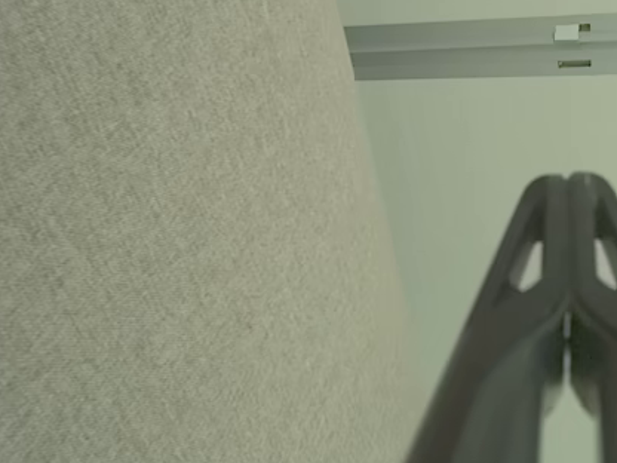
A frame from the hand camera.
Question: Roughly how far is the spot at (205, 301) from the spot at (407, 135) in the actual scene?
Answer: 20.7 in

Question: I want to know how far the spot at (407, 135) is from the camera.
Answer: 30.0 in

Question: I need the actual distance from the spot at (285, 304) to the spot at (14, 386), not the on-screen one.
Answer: 5.5 in

